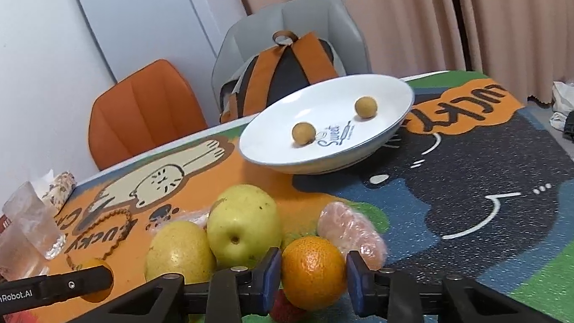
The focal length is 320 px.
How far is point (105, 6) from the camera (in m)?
0.90
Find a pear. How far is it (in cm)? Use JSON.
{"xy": [181, 258], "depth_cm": 20.4}
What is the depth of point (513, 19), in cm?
118.7
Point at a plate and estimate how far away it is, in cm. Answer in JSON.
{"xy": [328, 126], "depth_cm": 38.7}
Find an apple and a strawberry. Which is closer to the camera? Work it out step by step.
Apple: pixel (244, 227), depth ≈ 20.7 cm
Strawberry: pixel (288, 313), depth ≈ 18.3 cm
Compare the depths: 18.3 < 20.7
Answer: strawberry
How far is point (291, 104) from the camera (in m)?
0.42
